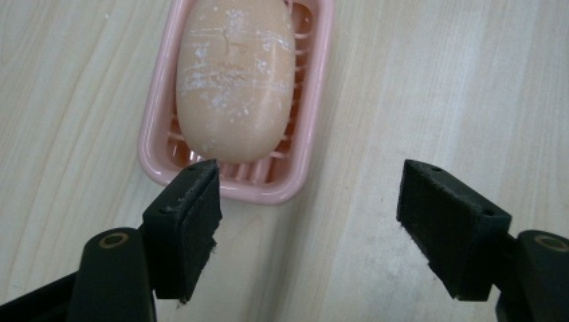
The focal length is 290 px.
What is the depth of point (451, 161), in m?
0.170
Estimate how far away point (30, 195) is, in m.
0.175
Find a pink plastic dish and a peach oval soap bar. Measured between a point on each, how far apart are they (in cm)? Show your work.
Pink plastic dish: at (255, 177), depth ≈ 15.5 cm
Peach oval soap bar: at (235, 61), depth ≈ 13.4 cm
Gap across the image ≈ 5.6 cm
Depth gap = 15.5 - 13.4 = 2.1 cm
Straight-line distance = √(gap across the image² + depth gap²) = √(5.6² + 2.1²) = 6.0 cm
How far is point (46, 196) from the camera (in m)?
0.174
